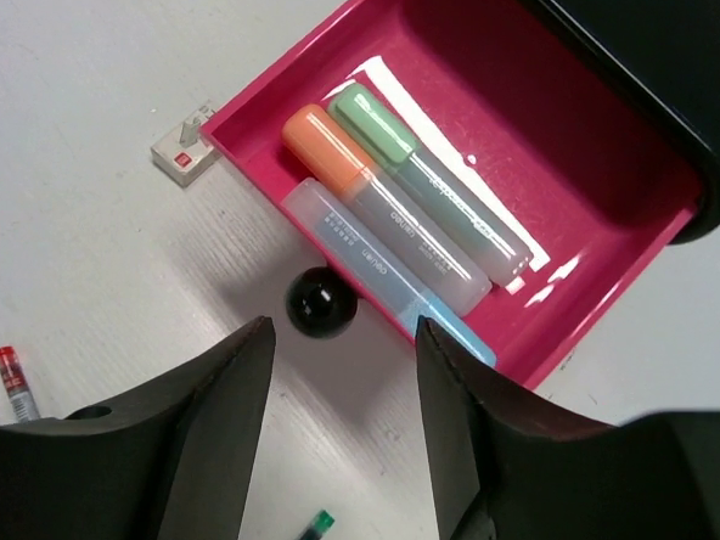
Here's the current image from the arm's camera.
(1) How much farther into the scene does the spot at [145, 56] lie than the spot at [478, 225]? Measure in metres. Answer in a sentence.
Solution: The camera's distance to the spot at [145, 56] is greater than its distance to the spot at [478, 225] by 0.144m.
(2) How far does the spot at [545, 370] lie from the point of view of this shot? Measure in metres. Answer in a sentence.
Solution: As far as I can tell, the spot at [545, 370] is 0.183m from the camera.
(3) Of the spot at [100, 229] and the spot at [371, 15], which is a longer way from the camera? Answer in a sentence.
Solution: Checking the spot at [100, 229] against the spot at [371, 15], the farther from the camera turns out to be the spot at [100, 229].
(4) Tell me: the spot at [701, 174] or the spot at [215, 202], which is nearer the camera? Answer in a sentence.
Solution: Measured from the camera, the closer of the spot at [701, 174] and the spot at [215, 202] is the spot at [701, 174].
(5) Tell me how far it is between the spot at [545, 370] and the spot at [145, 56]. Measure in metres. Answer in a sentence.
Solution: The spot at [545, 370] and the spot at [145, 56] sit about 0.341m from each other.
